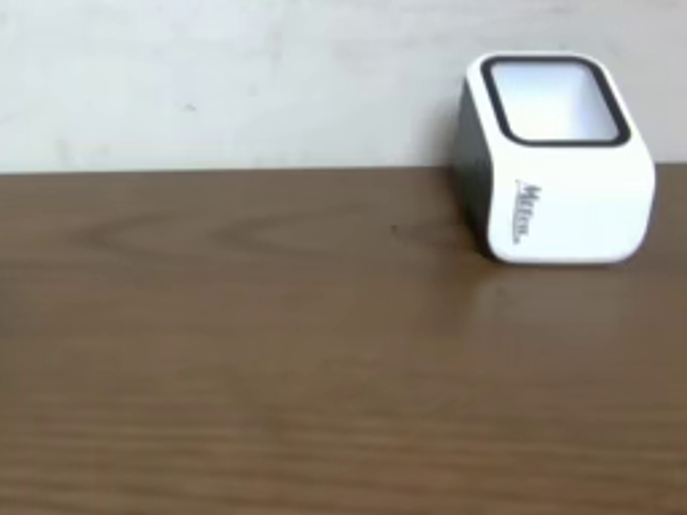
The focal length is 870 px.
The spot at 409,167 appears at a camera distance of 634 mm.
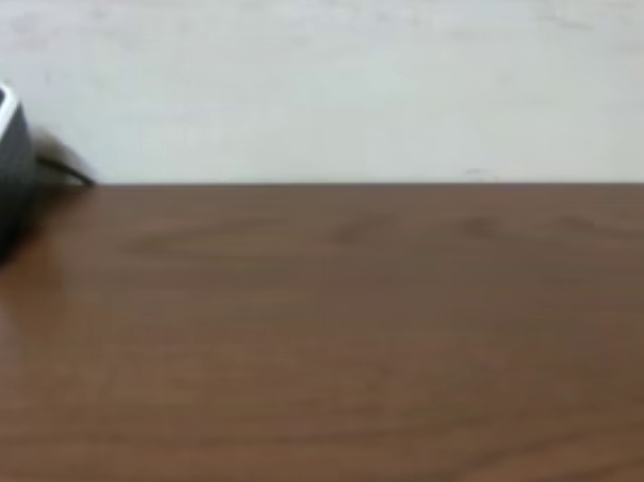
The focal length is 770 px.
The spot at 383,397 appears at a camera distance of 363 mm.
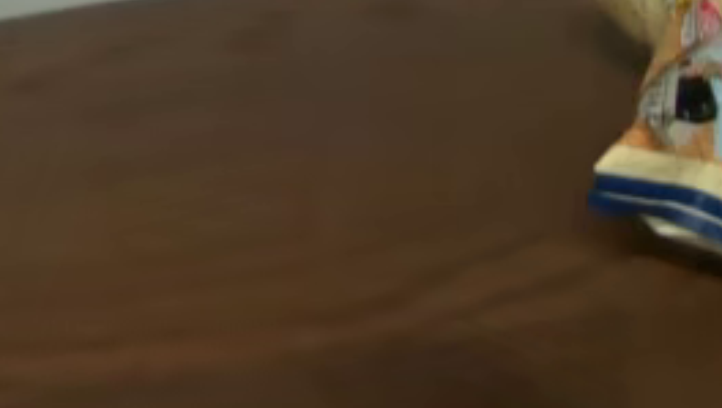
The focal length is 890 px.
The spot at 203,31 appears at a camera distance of 543 mm.
